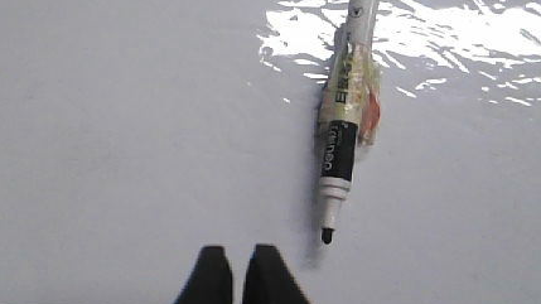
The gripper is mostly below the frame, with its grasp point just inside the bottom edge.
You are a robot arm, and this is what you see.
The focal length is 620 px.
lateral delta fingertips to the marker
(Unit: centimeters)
5.5 centimeters right
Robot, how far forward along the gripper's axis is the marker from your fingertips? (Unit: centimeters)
18.8 centimeters
